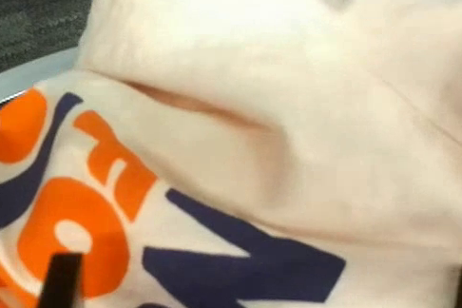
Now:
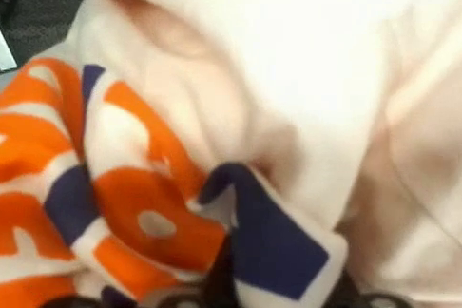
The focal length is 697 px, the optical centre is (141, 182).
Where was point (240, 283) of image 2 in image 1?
moved
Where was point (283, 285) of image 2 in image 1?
moved
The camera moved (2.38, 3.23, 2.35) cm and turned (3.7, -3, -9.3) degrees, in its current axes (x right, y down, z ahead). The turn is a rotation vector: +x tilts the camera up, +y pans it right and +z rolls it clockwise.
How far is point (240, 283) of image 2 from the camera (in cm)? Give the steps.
In image 1: it moved, so can't triangulate
Depth ≈ 12.8 cm
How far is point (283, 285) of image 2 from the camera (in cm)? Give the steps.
In image 1: it moved, so can't triangulate
Depth ≈ 12.6 cm
